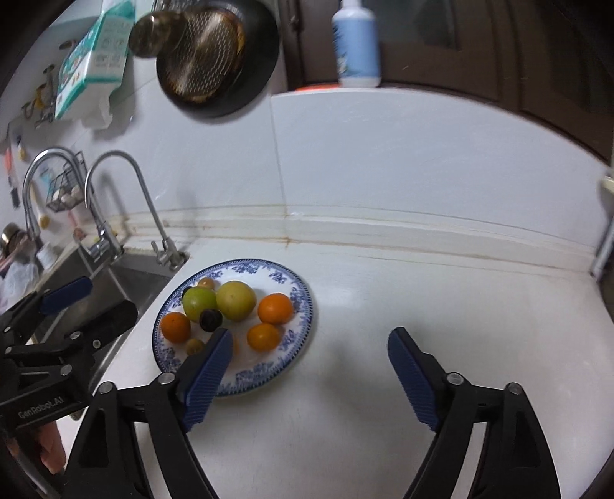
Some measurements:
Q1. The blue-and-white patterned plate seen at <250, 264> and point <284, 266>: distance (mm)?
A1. 54 mm.

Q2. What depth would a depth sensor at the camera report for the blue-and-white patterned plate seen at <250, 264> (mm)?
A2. 358 mm.

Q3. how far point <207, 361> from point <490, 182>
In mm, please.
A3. 400 mm.

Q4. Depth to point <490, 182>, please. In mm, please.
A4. 267 mm.

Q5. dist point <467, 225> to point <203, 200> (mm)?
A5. 488 mm.

